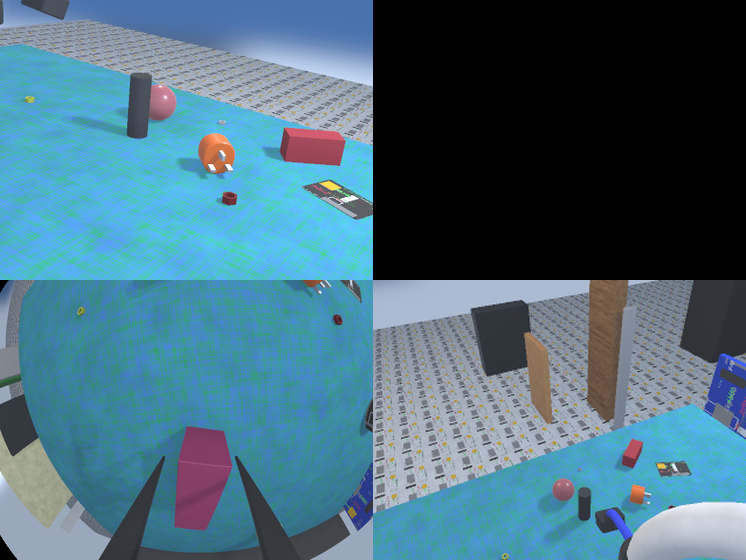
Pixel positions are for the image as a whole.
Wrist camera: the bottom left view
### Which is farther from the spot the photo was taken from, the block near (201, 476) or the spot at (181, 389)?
the spot at (181, 389)

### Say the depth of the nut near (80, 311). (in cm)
14.0 cm

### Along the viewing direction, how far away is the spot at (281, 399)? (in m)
0.164 m

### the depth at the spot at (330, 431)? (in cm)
17.0 cm

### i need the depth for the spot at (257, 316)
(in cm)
12.8 cm

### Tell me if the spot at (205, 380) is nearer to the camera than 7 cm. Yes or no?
no

